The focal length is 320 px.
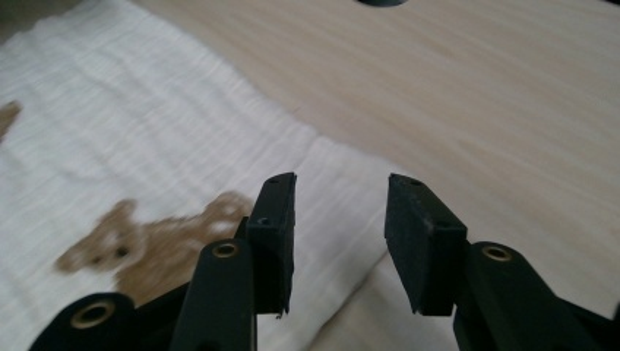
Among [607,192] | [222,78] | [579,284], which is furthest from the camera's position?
[222,78]

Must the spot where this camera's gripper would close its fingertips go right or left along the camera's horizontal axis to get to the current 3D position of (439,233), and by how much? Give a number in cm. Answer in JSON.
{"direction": "right", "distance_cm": 1.9}

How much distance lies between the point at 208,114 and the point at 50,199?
0.09 meters

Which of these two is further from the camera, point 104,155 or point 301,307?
point 104,155

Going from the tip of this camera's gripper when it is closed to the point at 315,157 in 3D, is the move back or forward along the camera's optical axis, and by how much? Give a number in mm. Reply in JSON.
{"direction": "forward", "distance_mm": 50}

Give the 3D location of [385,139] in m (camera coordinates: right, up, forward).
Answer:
(0.040, 0.019, 0.166)

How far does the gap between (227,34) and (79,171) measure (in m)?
0.12

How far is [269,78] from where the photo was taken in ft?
0.63

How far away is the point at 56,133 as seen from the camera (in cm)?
17.9

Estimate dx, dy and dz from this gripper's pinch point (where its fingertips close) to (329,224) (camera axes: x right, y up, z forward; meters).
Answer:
(0.000, -0.016, 0.032)

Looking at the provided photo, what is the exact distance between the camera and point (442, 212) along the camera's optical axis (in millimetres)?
76

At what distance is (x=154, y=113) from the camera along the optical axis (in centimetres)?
18.3

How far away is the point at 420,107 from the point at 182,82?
0.14 metres

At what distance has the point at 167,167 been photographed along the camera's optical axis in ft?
0.54

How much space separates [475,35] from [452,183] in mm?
117

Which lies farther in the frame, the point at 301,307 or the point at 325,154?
the point at 325,154

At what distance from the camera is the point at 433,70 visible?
0.628ft

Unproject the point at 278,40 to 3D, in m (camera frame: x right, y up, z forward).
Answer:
(-0.020, 0.089, 0.210)

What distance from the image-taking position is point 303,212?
14.7 centimetres

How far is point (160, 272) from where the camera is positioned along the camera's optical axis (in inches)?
5.33

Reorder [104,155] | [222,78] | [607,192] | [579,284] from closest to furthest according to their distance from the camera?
[579,284]
[607,192]
[104,155]
[222,78]

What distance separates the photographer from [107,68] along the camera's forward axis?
0.673 ft

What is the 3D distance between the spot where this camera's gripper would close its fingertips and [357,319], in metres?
0.05

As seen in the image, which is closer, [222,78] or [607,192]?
[607,192]

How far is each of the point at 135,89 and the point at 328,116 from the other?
0.12 metres

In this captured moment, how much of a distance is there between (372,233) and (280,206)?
0.07 meters

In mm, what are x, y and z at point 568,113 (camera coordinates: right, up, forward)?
(141, 34, 172)
